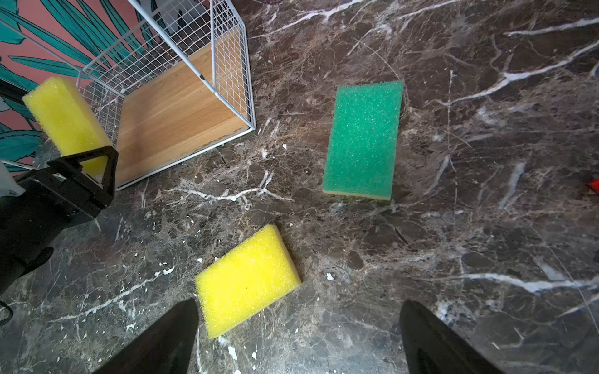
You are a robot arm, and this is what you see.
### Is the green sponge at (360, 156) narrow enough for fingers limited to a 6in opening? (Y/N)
Y

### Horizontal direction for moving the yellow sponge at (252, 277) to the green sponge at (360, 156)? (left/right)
right

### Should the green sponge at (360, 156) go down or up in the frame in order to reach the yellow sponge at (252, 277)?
down

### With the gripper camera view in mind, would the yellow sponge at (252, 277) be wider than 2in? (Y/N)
Y

